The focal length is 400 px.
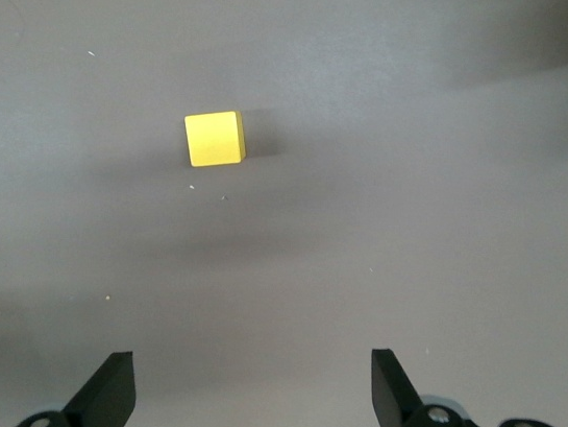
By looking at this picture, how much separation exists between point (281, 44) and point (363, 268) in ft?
0.860

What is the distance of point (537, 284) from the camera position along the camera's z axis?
471 millimetres

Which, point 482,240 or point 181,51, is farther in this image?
point 482,240

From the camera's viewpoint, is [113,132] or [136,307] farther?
[136,307]

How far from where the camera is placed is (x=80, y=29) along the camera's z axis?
1.342 ft

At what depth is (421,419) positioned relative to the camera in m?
0.104

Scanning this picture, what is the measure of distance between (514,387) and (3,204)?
25.78 inches

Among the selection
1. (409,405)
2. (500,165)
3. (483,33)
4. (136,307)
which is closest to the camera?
(409,405)

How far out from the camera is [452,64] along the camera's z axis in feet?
1.355

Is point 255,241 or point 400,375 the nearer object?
point 400,375

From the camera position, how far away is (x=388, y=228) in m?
0.458

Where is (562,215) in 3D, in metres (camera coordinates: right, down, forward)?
(0.311, 0.002, 0.450)

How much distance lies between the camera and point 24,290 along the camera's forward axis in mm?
481

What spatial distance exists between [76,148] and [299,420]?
1.409 ft

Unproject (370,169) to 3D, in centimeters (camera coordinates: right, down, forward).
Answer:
(9.4, -4.8, 44.2)

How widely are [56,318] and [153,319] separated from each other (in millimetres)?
121

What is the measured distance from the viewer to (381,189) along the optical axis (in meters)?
0.447

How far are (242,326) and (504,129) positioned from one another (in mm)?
370

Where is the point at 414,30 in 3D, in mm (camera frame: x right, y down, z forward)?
(132, -185, 405)

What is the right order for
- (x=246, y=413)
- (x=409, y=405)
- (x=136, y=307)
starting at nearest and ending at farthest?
(x=409, y=405)
(x=136, y=307)
(x=246, y=413)

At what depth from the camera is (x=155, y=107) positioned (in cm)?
42.8

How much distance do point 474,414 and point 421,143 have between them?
35.8cm

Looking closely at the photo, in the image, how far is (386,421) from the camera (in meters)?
0.127
